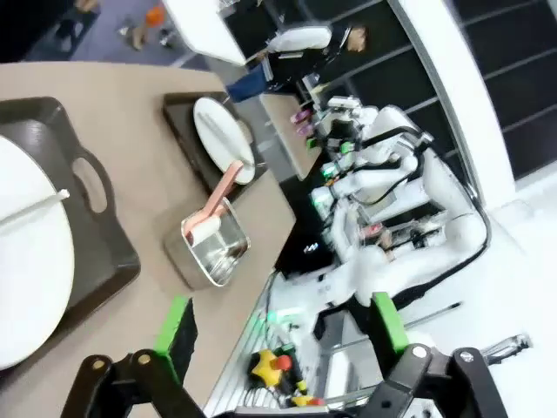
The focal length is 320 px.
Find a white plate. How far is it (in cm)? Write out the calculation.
Pixel: (207, 108)
Opposite edges: (200, 98), (248, 182)
Apparent size = √((248 - 200)² + (182 - 98)²) = 97 px
Actual size ≈ 26.3 cm
Distance = focal length · actual size / apparent size = 320 · 26.3 / 97 = 86.8 cm
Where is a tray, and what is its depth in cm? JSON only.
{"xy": [36, 124], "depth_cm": 32.9}
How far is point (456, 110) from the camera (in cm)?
341.3
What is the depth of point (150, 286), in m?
0.429
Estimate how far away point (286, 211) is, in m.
1.068
